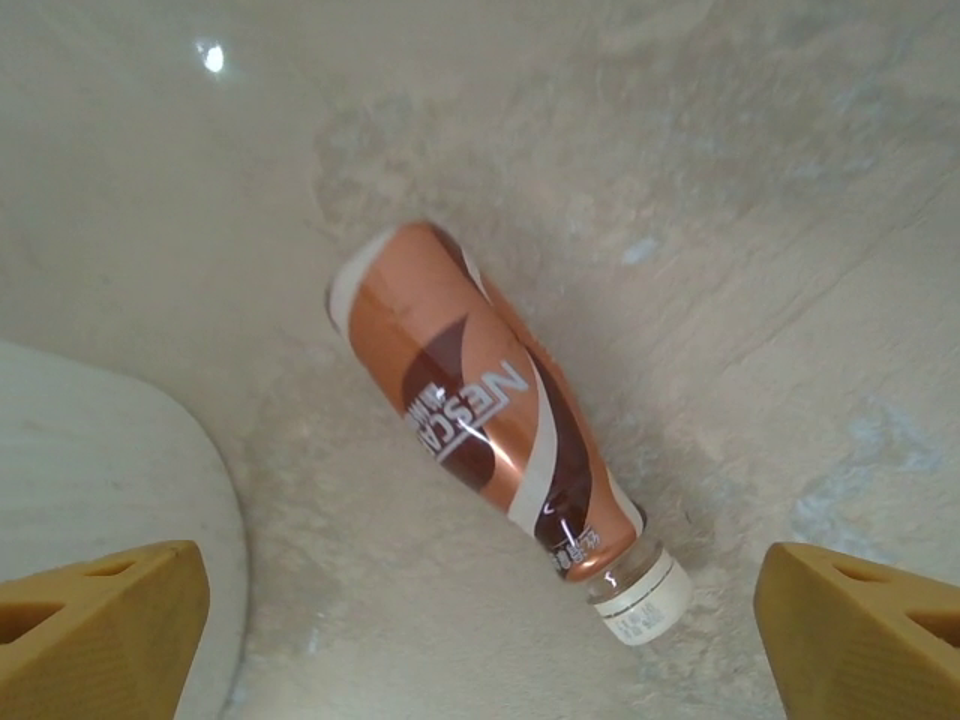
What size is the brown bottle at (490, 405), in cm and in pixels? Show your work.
Actual span ≈ 16.3 cm
Endpoints: (367, 245), (663, 632)
Apparent span = √((663 − 367)² + (632 − 245)²) = 487 px
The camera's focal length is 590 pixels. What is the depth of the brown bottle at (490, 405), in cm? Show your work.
Distance = focal length × actual span / apparent span = 590 × 16.3 / 487 = 19.7 cm
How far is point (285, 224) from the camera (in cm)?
30.3
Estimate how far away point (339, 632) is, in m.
0.251
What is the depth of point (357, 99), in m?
0.306
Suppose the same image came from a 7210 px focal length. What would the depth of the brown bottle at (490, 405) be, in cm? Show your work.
Distance = focal length × actual span / apparent span = 7210 × 16.3 / 487 = 241.3 cm
